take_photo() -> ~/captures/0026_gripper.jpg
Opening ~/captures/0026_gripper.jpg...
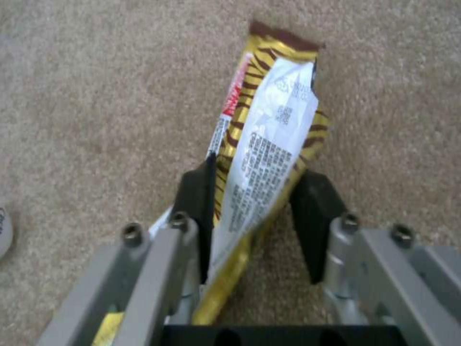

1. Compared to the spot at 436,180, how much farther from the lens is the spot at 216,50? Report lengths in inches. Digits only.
2.6
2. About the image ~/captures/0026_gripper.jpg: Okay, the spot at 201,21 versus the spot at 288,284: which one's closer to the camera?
spot at 288,284
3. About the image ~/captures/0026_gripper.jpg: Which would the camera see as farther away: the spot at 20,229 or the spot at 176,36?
spot at 176,36
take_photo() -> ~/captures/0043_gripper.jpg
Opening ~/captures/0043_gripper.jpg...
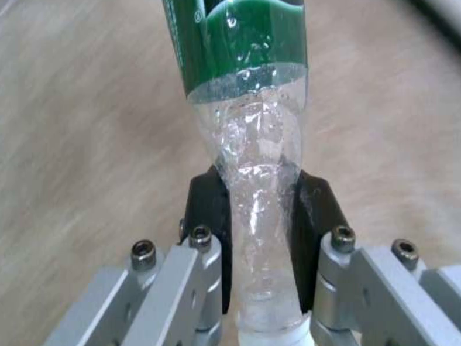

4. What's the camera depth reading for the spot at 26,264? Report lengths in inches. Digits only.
8.2
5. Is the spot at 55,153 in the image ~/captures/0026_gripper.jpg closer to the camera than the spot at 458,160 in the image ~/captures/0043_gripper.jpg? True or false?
True.
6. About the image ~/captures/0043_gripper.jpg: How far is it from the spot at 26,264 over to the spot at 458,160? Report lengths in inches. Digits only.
22.3
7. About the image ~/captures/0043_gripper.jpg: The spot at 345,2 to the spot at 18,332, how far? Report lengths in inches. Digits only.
24.1
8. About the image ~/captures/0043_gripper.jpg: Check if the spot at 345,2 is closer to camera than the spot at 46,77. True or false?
False.
